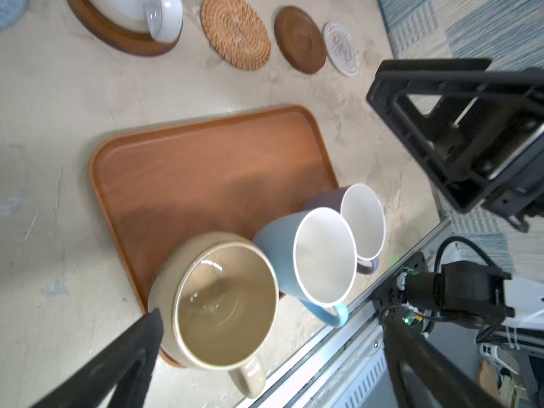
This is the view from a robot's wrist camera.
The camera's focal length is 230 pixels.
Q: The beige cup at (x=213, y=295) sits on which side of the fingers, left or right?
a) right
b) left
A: b
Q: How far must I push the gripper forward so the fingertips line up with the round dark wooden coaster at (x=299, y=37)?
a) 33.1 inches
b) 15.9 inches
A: b
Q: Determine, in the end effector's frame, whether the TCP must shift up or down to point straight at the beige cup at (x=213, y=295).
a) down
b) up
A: a
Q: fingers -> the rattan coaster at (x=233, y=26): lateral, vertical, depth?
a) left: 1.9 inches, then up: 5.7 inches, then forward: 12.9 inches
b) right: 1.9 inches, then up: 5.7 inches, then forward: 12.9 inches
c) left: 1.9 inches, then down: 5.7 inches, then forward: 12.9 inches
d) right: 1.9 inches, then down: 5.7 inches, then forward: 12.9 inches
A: a
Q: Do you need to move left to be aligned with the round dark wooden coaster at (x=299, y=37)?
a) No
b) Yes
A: a
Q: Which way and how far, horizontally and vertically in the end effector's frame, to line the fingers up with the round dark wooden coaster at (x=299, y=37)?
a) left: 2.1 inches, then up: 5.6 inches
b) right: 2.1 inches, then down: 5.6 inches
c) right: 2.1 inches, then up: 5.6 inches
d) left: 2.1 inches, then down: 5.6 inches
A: c
